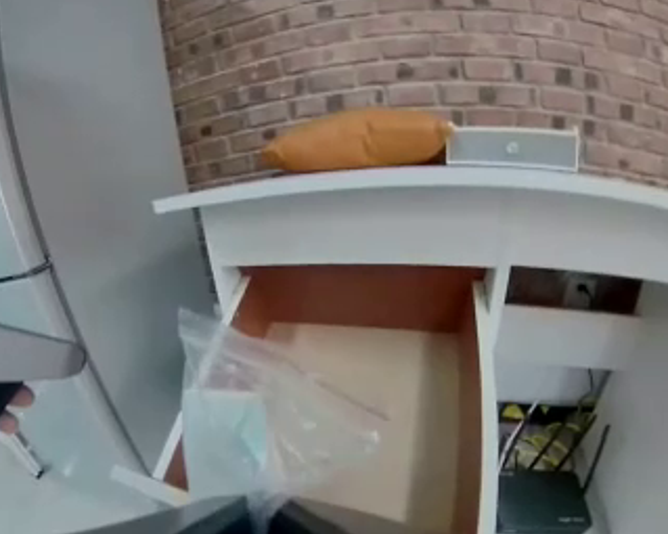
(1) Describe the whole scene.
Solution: A gripper holds a clear plastic bag over a drawer in a white piece of furniture against a brick wall. An orange, pillow-like item and a small grey and white box sit on top. A black device with antennas is in the lower right, and a pale, fridge-like appliance stands on the left.
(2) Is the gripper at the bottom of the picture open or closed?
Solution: The gripper looks closed on the plastic bag.
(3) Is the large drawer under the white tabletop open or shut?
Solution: Open
(4) Where along the depth axis is the open drawer near (390, 365), counting from the camera?
Solution: 40cm
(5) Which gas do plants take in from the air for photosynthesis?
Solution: Carbon dioxide
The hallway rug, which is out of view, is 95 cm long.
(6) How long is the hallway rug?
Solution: 95 cm
